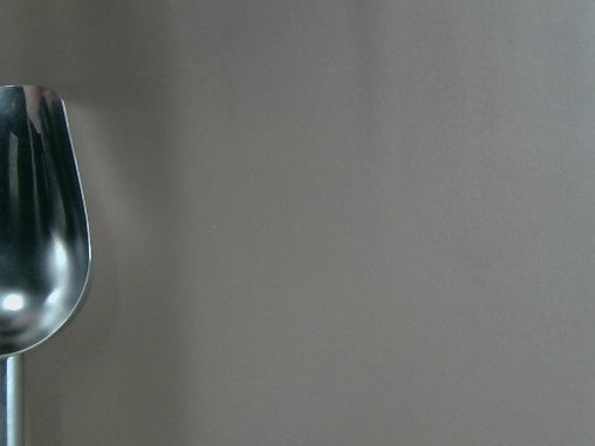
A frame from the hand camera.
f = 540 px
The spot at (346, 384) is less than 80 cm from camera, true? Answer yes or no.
Yes
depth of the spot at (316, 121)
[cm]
32 cm
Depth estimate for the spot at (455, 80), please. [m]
0.32 m
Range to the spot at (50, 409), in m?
0.33 m
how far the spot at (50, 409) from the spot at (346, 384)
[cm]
18 cm
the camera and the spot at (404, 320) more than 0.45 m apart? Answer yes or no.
No
